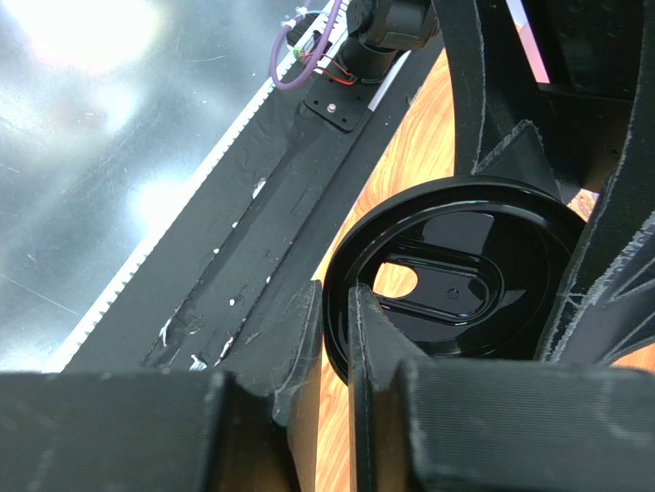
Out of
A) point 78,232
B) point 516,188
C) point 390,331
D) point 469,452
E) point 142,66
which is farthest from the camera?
point 142,66

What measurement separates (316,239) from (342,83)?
0.206m

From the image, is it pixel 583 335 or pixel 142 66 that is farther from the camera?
pixel 142 66

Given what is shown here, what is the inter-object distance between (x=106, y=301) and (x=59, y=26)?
0.317m

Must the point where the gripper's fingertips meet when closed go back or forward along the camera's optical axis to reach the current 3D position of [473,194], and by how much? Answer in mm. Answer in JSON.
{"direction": "back", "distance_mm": 22}

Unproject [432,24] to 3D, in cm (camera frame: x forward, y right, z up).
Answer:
(45.1, 10.9, 22.8)

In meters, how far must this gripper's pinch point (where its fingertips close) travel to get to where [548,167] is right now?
0.094

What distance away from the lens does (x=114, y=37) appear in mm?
499

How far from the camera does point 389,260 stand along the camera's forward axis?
0.462 feet

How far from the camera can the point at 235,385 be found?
0.040 metres

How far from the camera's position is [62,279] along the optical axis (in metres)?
0.415

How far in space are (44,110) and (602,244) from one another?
0.521 meters

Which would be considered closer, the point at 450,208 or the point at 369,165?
the point at 450,208

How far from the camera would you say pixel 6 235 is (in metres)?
0.413

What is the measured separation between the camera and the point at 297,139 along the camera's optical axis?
521mm

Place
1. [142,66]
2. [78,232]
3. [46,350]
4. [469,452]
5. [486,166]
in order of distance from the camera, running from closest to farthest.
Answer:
[469,452]
[486,166]
[46,350]
[78,232]
[142,66]

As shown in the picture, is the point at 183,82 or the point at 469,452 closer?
the point at 469,452

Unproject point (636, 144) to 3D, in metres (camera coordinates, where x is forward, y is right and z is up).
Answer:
(0.099, 0.071, 0.023)

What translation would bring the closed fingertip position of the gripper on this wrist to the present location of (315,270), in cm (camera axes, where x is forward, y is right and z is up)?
(34.1, -1.4, -1.1)

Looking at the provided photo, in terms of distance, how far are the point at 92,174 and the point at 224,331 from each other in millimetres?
210

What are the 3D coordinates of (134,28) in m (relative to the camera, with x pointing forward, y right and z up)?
(0.509, -0.225, 0.253)

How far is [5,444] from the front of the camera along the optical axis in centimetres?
3.1

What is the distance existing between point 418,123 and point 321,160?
15.0 cm

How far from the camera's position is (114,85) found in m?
0.483

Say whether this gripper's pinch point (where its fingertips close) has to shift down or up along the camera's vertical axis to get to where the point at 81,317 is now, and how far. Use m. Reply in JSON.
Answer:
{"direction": "down", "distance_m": 0.050}

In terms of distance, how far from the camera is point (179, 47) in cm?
51.7

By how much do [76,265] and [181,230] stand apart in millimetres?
102
